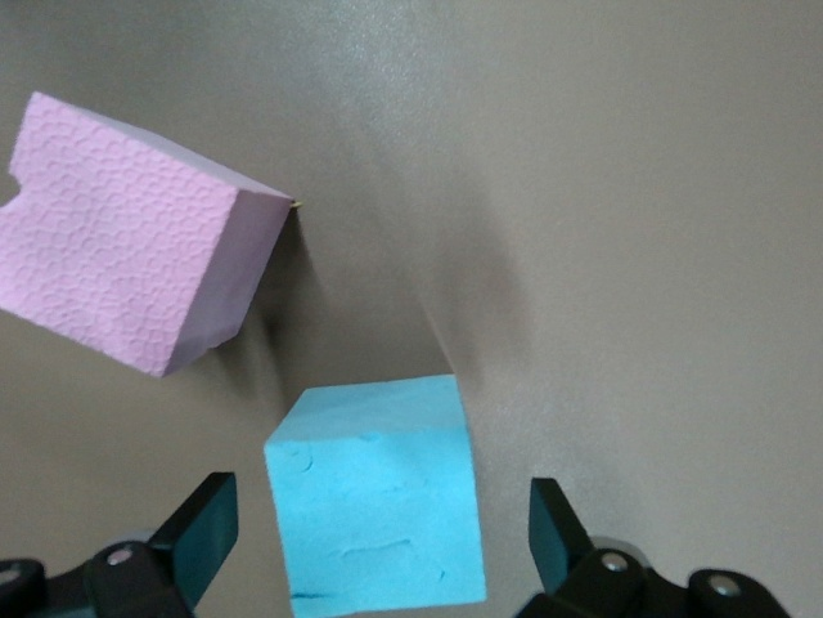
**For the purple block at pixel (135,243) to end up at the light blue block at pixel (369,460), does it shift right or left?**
right

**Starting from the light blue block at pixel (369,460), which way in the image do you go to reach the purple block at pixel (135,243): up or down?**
up

